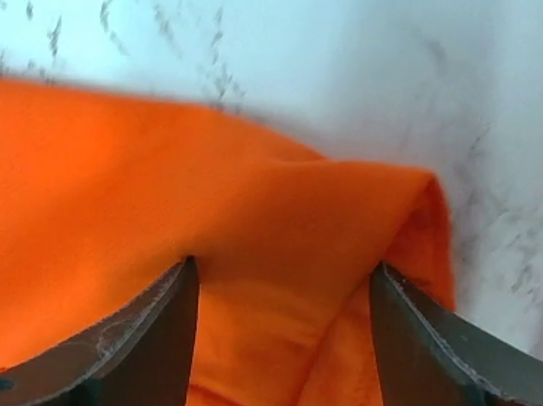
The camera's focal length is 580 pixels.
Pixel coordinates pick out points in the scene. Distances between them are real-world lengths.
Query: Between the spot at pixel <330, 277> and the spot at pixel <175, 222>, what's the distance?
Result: 0.044 metres
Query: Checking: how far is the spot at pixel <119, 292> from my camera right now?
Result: 0.163 metres
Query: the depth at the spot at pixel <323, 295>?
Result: 0.153 metres
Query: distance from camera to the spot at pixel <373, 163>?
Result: 0.146 metres
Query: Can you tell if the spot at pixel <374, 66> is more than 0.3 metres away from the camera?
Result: no
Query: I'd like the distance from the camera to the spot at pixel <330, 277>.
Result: 0.151 metres
